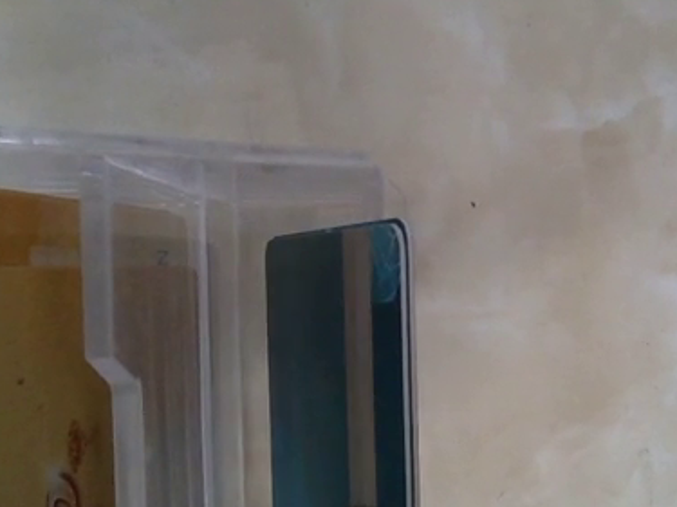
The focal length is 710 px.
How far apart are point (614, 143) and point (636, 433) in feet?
0.214

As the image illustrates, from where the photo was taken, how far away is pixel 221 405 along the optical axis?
131mm

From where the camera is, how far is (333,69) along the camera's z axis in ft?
0.452

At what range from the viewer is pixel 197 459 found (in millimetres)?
127

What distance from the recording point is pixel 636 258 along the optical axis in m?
0.152

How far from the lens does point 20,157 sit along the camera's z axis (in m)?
0.126

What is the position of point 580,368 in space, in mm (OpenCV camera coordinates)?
(53, 25, 148)

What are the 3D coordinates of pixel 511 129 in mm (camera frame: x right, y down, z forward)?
(36, -26, 146)

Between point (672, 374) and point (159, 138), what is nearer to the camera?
point (159, 138)

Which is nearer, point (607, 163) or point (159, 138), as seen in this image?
point (159, 138)

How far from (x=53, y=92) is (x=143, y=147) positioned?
1.6 centimetres

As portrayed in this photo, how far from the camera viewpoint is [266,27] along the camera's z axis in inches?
5.32

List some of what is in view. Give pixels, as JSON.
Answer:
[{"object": "blue credit card", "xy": [334, 390]}, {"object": "clear card holder", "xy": [150, 334]}]

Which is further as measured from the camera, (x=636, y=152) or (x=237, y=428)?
(x=636, y=152)

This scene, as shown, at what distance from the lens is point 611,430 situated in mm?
150

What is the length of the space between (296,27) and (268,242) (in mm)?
41

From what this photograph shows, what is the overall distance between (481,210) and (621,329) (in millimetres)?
43

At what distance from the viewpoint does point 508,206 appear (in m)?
0.145
